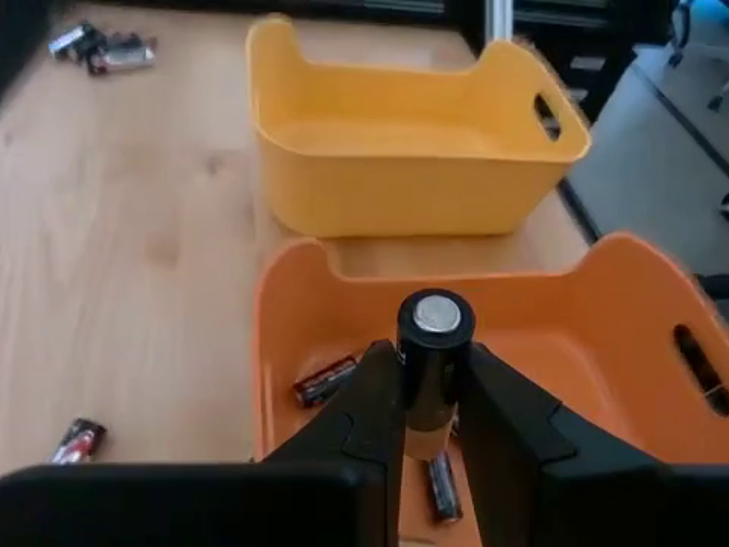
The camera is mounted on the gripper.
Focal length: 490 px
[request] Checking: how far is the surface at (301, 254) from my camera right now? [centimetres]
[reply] The depth is 21.4 centimetres.
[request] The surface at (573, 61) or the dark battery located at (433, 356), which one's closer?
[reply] The closer one is the dark battery located at (433, 356).
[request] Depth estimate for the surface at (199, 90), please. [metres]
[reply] 0.400 metres.
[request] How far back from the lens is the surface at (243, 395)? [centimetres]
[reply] 24.9 centimetres, roughly.
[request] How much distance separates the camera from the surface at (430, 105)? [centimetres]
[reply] I'd say 39.6 centimetres.
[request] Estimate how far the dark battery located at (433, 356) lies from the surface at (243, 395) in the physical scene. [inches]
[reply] My estimate is 7.2 inches.
